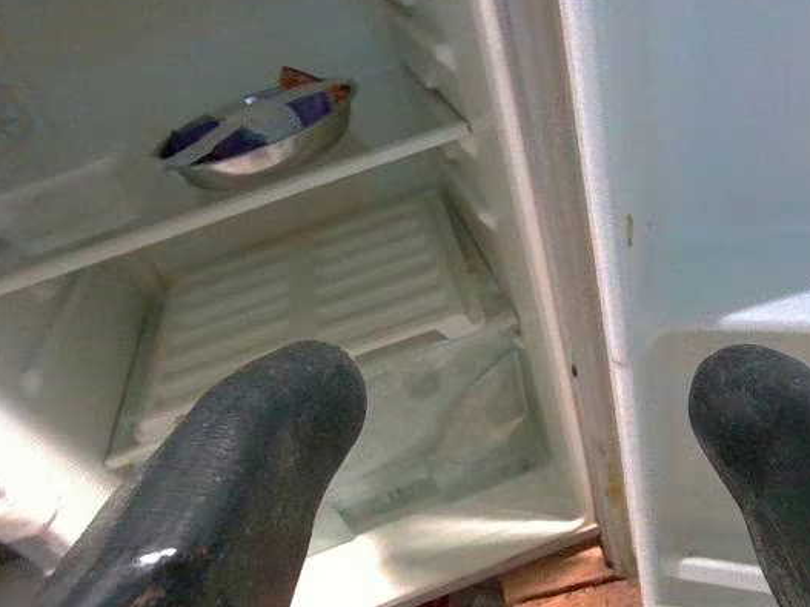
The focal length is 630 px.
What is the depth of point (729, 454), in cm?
9.3
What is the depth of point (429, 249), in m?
0.65
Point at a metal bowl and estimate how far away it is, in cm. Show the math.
Location: (255, 120)
Edges: (185, 177), (351, 81)
Size in the image = √((351 − 185)² + (177 − 81)²) = 192 px
Physical size ≈ 15.0 cm
Depth = focal length × physical size ÷ size in the image = 630 × 15.0 ÷ 192 = 49.2 cm
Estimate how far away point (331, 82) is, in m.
0.52
